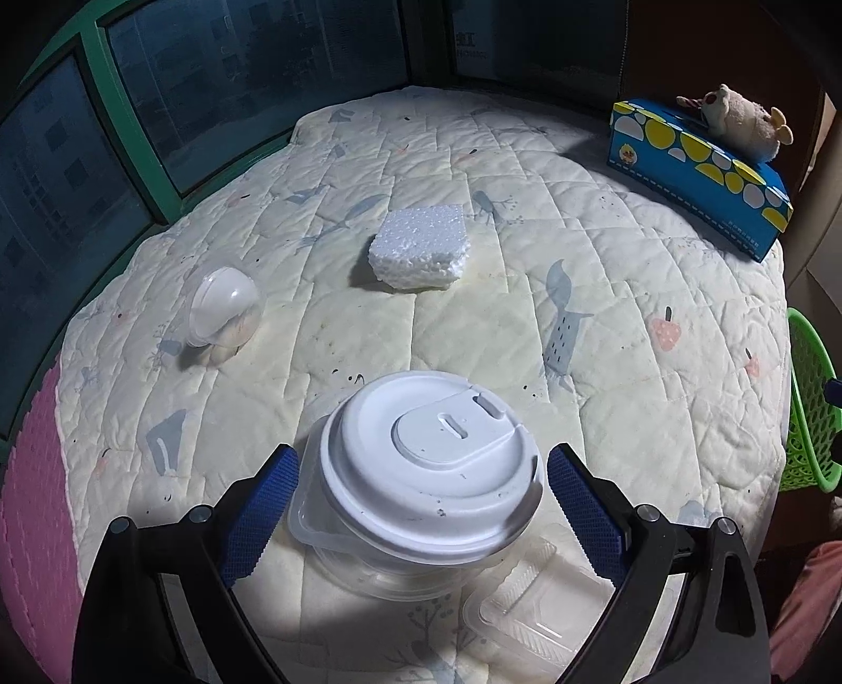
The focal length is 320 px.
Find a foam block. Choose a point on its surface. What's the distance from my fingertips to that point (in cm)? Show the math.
Where the fingertips would meet: pixel (419, 442), depth ≈ 13.1 cm
Foam block: pixel (418, 254), depth ≈ 19.3 cm
Ahead = object depth − fingertip depth = 19.3 − 13.1 = 6.2 cm
Right of the fingertips ≈ -0.1 cm
Down from the fingertips ≈ -9.8 cm
Straight-line distance = √(ahead² + right² + down²) = √(6.2² + (-0.1)² + (-9.8)²) = 11.6 cm
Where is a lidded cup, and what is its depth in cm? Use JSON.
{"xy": [432, 463], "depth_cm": 10.5}
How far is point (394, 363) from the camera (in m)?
0.186
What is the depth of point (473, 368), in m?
0.178
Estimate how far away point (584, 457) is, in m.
0.144
